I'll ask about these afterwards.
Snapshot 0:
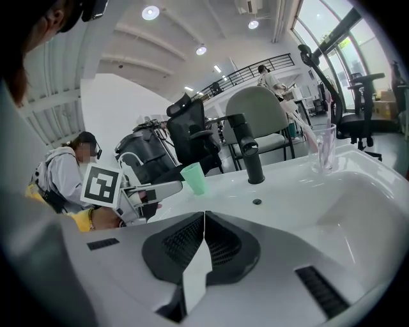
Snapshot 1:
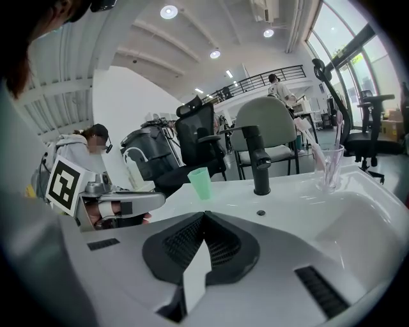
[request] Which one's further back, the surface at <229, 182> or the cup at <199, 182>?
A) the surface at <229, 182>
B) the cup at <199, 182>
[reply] A
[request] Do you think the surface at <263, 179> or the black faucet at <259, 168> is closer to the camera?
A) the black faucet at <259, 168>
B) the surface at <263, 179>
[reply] A
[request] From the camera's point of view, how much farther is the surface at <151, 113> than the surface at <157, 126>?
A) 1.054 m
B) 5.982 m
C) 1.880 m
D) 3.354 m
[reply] A
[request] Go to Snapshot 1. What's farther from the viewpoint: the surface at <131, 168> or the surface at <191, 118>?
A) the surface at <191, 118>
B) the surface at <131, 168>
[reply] A
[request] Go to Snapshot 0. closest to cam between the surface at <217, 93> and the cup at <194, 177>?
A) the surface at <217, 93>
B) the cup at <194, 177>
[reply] B
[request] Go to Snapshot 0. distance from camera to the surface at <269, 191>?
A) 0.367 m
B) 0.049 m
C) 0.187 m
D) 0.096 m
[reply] C
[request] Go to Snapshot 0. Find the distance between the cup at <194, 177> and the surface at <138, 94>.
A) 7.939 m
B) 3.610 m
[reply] B
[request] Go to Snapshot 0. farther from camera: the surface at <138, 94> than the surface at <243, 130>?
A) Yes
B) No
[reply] A
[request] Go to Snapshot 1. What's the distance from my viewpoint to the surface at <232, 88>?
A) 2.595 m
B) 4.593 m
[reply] B
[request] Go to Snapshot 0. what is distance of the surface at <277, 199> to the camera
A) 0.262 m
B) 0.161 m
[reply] B
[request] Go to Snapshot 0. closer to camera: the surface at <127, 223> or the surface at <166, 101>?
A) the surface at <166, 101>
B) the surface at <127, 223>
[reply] B
